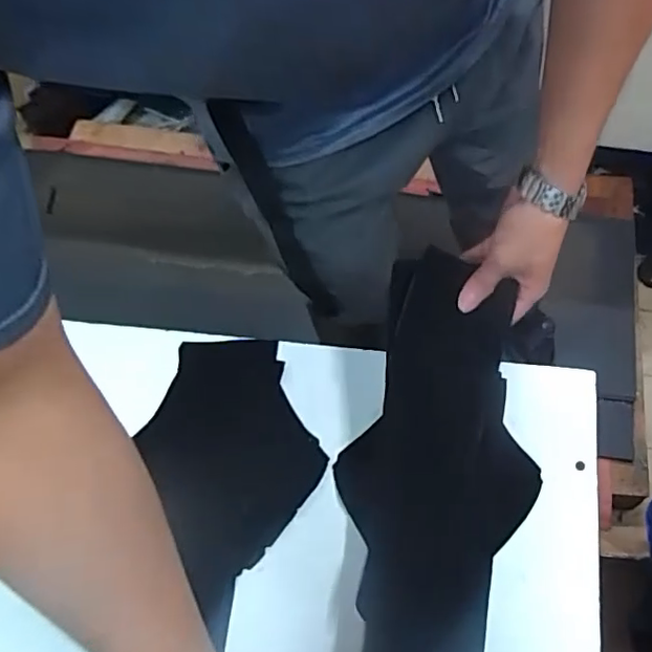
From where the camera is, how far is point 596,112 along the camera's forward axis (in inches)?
17.20

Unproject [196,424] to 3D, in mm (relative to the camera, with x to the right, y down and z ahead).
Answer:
(-123, 108, 642)

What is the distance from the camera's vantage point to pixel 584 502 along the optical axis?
1.784 feet

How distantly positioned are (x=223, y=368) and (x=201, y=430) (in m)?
0.076

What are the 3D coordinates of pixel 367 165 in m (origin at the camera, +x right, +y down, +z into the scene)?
(0.050, -0.147, 0.603)

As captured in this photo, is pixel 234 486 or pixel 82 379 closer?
pixel 82 379

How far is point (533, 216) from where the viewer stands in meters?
0.505

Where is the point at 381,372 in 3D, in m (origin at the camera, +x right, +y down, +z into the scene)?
(0.067, 0.056, 0.653)

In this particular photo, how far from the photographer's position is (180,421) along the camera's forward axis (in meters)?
0.638

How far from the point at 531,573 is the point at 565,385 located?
206 millimetres

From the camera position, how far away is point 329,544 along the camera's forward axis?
566mm

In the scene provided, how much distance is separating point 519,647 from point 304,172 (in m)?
0.494

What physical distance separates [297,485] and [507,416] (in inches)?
9.25

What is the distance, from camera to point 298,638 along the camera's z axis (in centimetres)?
53.0

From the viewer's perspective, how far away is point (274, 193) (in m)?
0.611

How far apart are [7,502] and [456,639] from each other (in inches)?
14.68

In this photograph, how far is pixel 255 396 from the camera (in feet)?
2.150

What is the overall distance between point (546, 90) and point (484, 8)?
5.23 inches

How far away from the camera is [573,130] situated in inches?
17.78
